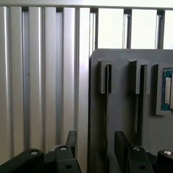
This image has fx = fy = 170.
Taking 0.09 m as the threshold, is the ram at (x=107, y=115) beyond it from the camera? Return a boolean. true
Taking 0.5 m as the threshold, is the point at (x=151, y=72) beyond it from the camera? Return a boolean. false
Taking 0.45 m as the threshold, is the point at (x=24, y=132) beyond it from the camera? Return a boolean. false
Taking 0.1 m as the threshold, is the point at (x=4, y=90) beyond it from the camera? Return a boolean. true
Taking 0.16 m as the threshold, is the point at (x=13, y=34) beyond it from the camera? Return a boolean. true
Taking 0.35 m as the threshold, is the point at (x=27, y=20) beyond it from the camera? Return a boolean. false
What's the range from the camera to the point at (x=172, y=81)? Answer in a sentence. The point at (x=172, y=81) has a depth from the camera of 0.187 m.
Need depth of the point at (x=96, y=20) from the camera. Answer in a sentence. The distance from the camera to the point at (x=96, y=20) is 0.205 m.
